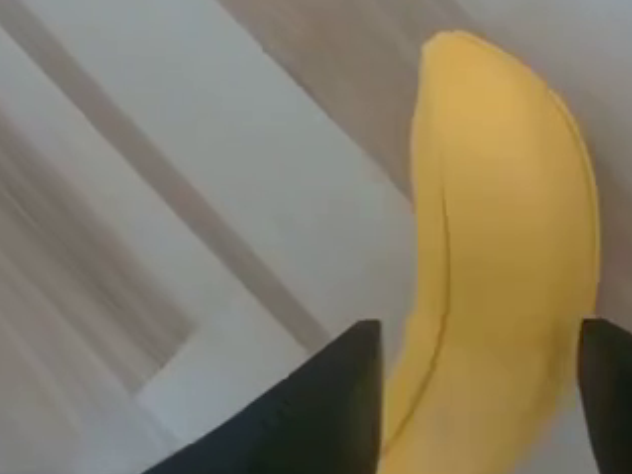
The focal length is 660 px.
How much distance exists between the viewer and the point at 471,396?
112 mm

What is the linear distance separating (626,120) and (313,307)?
8.1 cm

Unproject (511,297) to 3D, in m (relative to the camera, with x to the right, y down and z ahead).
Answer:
(0.033, 0.010, 0.108)

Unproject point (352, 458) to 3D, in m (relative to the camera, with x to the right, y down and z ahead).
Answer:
(0.005, 0.027, 0.080)

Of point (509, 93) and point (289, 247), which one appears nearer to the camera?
point (509, 93)

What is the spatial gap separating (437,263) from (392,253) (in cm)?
3.7

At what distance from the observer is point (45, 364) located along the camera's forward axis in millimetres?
185

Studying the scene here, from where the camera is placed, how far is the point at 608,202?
0.130m

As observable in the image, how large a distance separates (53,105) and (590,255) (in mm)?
134

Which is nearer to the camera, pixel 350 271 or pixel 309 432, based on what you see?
pixel 309 432

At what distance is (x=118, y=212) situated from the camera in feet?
0.562

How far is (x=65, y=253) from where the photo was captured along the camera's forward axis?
0.178 meters

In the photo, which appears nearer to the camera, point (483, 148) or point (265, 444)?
point (265, 444)

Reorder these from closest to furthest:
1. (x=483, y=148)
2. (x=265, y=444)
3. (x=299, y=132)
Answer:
(x=265, y=444)
(x=483, y=148)
(x=299, y=132)

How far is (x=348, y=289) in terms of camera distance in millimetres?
153

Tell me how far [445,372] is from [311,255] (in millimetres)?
52

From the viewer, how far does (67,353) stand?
7.18 inches

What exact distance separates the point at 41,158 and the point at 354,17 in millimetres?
88

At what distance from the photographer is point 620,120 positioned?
12.7cm

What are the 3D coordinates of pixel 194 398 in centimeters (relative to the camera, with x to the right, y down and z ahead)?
(-2.9, 4.0, 17.1)

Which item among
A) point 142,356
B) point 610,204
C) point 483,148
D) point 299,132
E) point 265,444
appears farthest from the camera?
point 142,356

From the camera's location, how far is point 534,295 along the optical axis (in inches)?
4.23
